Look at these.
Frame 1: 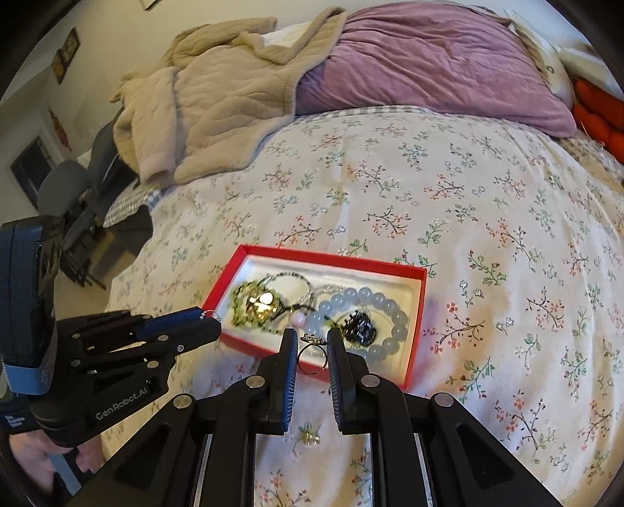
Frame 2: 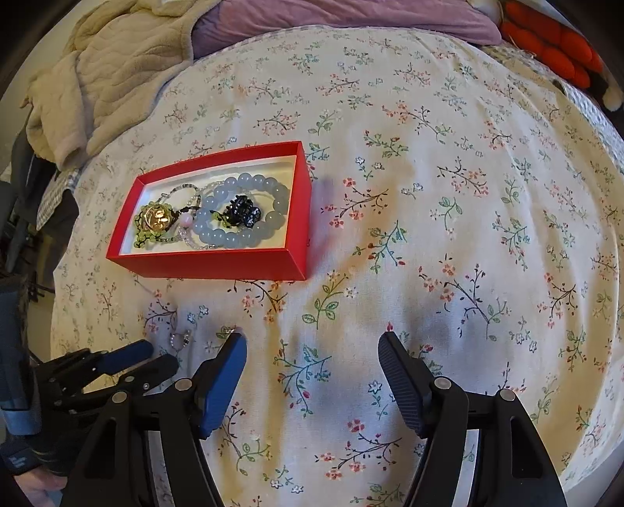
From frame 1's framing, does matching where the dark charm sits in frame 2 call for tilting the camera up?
No.
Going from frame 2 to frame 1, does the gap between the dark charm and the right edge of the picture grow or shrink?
Shrink.
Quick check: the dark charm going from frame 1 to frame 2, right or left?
Left.
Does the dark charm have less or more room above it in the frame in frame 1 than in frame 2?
More.
